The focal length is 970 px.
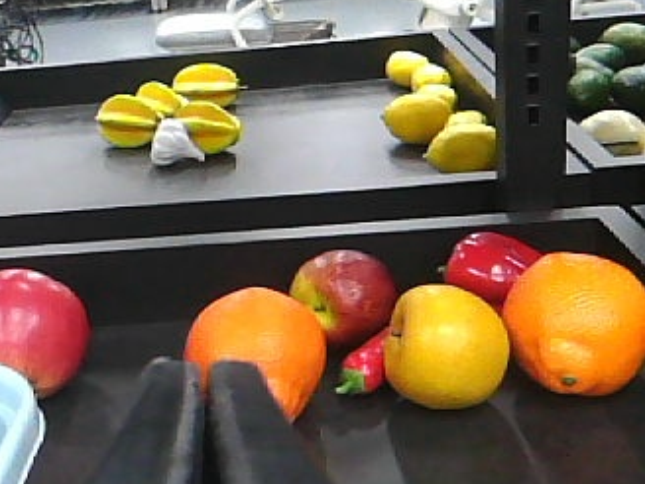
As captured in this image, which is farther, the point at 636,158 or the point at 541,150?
the point at 636,158

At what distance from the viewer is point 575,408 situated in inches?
26.19

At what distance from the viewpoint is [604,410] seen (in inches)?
26.04

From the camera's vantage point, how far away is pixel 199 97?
4.619 feet

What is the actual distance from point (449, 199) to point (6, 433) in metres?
0.577

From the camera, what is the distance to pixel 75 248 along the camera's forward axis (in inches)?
31.20

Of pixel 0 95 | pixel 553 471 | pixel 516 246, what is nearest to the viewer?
pixel 553 471

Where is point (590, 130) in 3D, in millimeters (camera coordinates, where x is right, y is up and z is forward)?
(277, 117, 1056)

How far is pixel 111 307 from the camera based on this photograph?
31.61 inches

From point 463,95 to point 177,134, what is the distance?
37.3 cm

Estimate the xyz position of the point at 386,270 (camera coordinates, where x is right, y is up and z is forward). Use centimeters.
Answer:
(4.8, -2.1, 74.6)

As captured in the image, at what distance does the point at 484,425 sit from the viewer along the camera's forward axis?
0.649 m

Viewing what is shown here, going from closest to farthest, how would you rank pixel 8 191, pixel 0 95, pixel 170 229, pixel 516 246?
pixel 516 246
pixel 170 229
pixel 8 191
pixel 0 95

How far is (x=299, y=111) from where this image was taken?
4.609 ft

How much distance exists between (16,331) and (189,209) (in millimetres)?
263

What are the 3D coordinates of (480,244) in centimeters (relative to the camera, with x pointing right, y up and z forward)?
(11.9, -0.1, 76.4)

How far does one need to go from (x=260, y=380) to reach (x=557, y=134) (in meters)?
0.734

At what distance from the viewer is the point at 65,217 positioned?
2.890ft

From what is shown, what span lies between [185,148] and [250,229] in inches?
12.89

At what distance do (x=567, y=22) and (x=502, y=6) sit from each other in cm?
5.2

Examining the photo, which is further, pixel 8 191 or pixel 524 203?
pixel 8 191

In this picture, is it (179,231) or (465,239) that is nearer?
(465,239)

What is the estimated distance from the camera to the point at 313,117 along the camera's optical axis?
1.365 meters
